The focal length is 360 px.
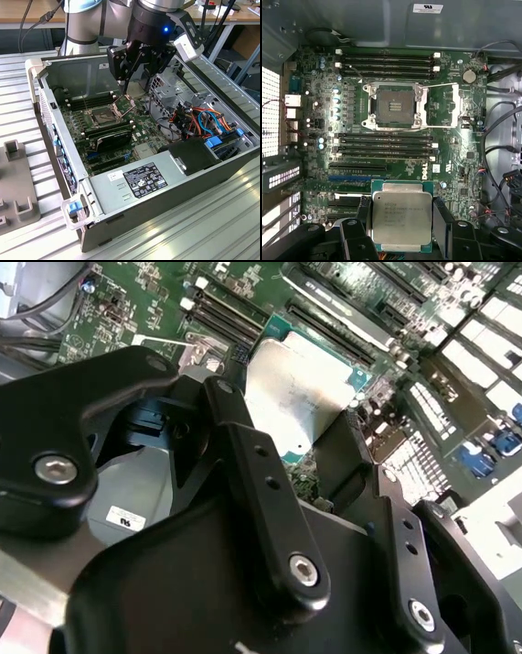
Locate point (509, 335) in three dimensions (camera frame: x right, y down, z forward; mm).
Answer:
(179, -88, 257)

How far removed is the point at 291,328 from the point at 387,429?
24.7cm

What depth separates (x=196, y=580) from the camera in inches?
2.52

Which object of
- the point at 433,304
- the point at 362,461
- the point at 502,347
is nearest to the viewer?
the point at 362,461

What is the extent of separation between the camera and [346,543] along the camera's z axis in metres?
0.091

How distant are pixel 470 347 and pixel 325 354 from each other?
21.0 cm

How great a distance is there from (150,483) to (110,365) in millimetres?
260

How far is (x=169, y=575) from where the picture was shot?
62 millimetres

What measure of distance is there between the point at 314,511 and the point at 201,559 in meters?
0.037

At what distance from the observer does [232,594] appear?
65 mm

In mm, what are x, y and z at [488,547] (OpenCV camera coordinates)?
(325, 128, 511)

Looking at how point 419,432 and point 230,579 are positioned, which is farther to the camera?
point 419,432

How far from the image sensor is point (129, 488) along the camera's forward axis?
0.324 metres

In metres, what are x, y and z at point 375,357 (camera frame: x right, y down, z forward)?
(0.103, -0.091, 0.327)

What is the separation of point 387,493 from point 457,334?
0.259 metres

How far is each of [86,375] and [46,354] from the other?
31.7 cm

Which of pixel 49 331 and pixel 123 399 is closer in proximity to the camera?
pixel 123 399

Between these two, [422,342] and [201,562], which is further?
[422,342]

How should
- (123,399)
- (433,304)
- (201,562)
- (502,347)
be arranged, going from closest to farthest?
(201,562) → (123,399) → (502,347) → (433,304)

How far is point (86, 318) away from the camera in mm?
310

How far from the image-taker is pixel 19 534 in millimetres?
63

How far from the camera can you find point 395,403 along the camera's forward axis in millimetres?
354

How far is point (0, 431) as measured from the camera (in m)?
0.064
